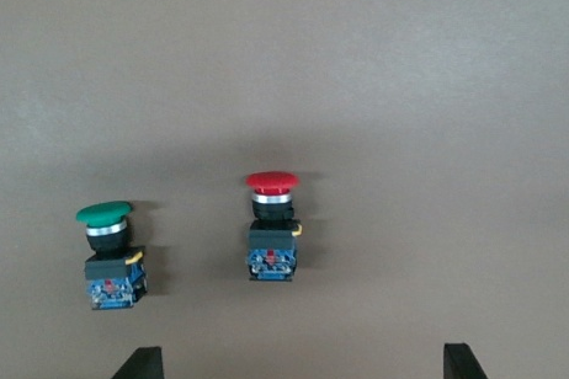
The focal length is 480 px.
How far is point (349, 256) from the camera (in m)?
0.378
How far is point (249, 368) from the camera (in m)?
0.396
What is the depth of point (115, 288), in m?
0.359
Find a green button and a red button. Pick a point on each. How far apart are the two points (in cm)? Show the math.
Green button: at (104, 214), depth ≈ 34.7 cm
Red button: at (267, 183), depth ≈ 34.0 cm
Gap across the image ≈ 12.3 cm
Depth gap = 34.7 − 34.0 = 0.7 cm
Straight-line distance = √(gap across the image² + depth gap²) = √(12.3² + 0.7²) = 12.3 cm
